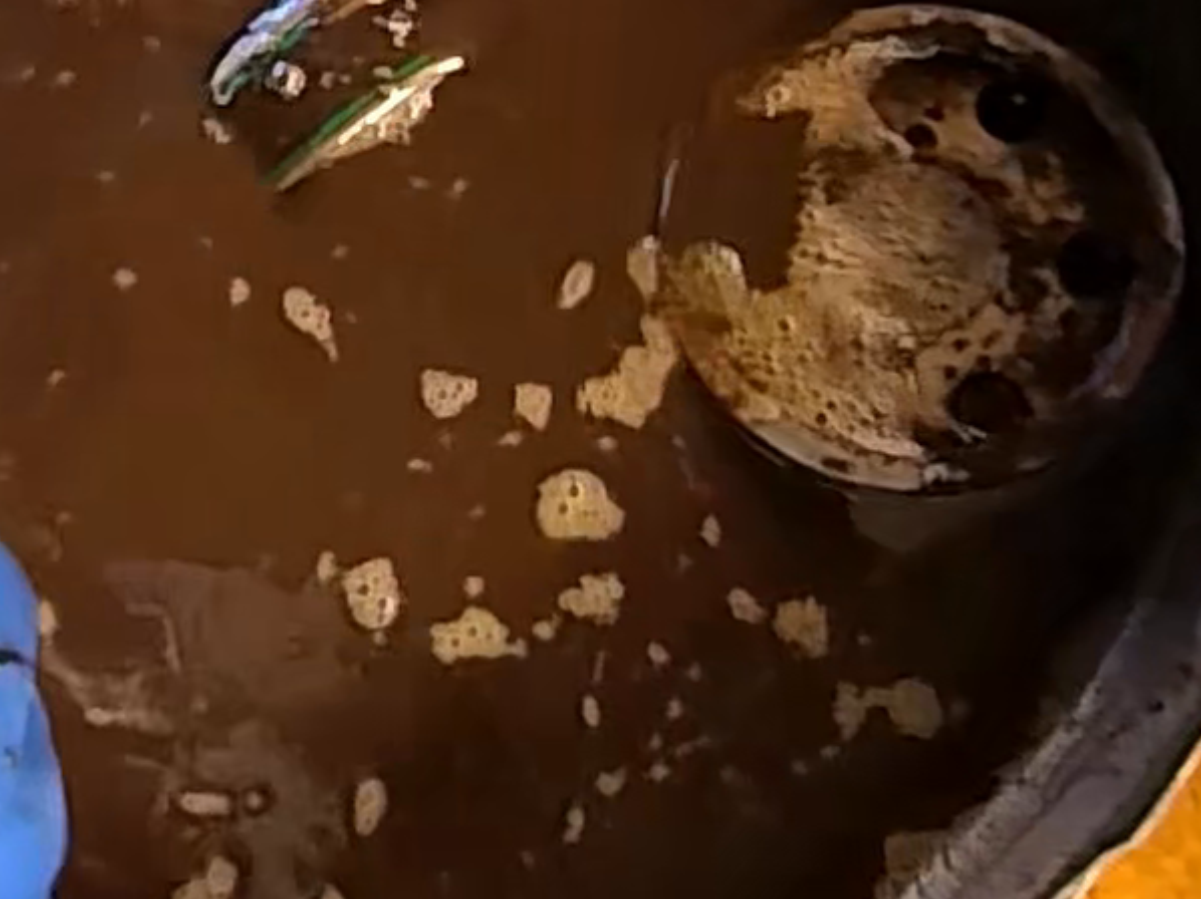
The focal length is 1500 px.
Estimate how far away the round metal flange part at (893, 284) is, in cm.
37.1
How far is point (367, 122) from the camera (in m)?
0.38
